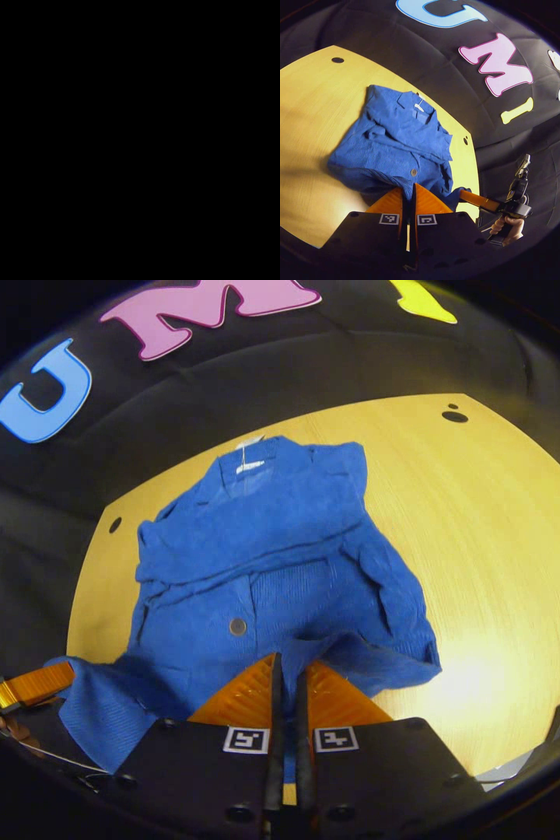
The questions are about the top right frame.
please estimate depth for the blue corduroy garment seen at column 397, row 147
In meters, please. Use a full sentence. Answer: The range from the camera to the blue corduroy garment seen at column 397, row 147 is 0.322 meters.
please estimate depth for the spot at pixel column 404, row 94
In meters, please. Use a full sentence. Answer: The range from the camera to the spot at pixel column 404, row 94 is 0.486 meters.
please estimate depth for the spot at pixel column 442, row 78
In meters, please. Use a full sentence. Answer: The range from the camera to the spot at pixel column 442, row 78 is 0.595 meters.
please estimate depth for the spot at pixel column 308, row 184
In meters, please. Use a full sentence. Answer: The range from the camera to the spot at pixel column 308, row 184 is 0.144 meters.
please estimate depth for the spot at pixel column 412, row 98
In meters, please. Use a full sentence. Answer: The range from the camera to the spot at pixel column 412, row 98 is 0.518 meters.
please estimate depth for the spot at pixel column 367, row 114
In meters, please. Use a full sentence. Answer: The range from the camera to the spot at pixel column 367, row 114 is 0.292 meters.
